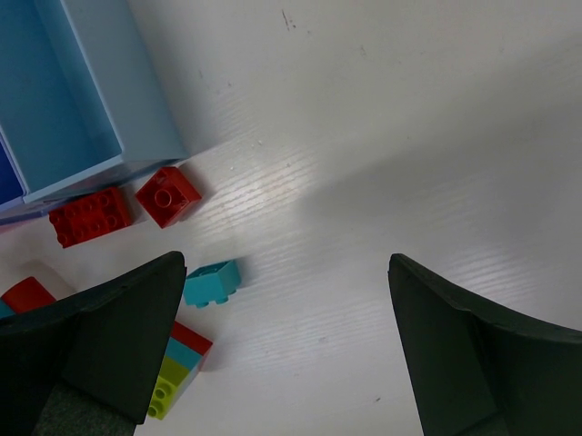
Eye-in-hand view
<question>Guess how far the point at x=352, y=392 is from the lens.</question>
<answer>27.2 centimeters</answer>
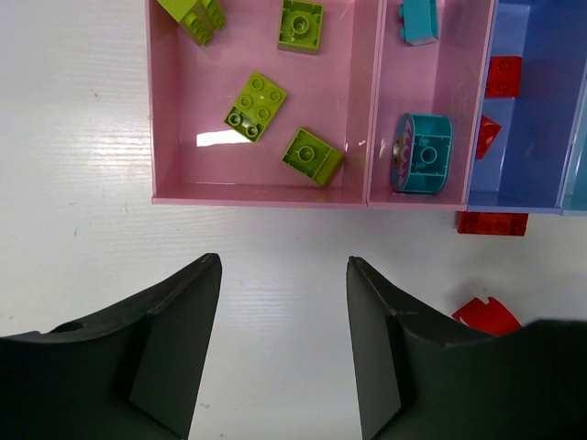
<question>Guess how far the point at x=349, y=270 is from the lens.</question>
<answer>13.6 centimeters</answer>
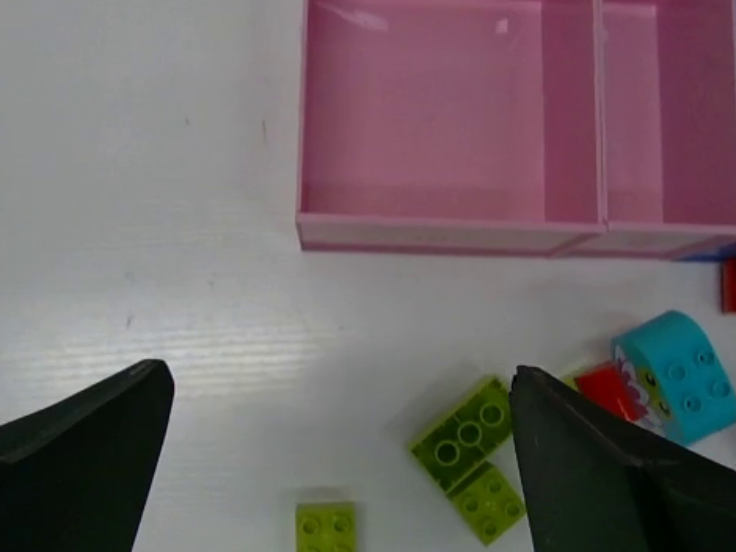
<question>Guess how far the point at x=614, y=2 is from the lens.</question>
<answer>39.5 centimeters</answer>
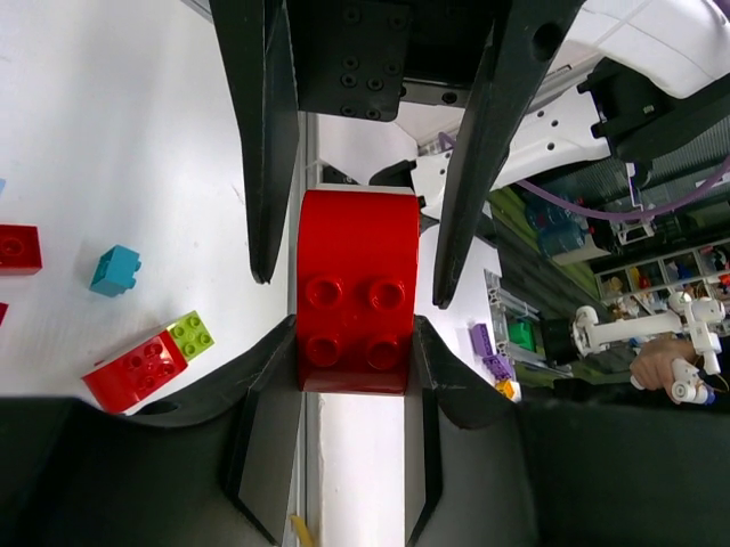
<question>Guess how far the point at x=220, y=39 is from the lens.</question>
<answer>12.0 centimeters</answer>
